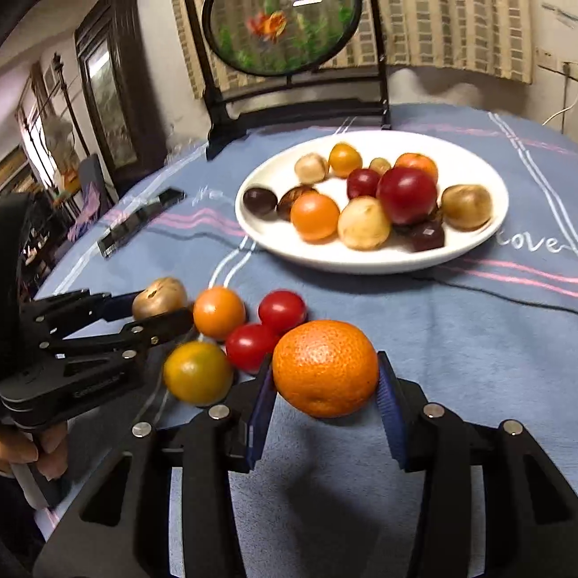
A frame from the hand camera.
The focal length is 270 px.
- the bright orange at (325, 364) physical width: 4.0 cm.
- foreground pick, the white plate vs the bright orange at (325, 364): The bright orange.
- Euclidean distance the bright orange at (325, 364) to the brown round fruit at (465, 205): 16.3 cm.
